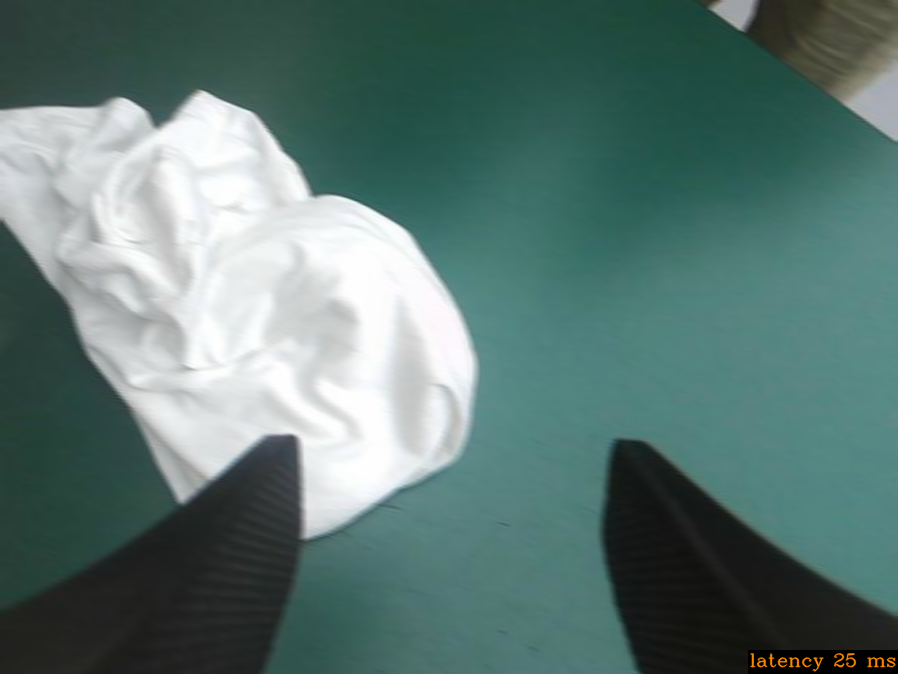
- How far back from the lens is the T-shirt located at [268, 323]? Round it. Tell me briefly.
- Maybe 0.40 metres.
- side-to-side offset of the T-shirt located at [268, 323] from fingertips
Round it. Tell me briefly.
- Probably 0.10 metres left.
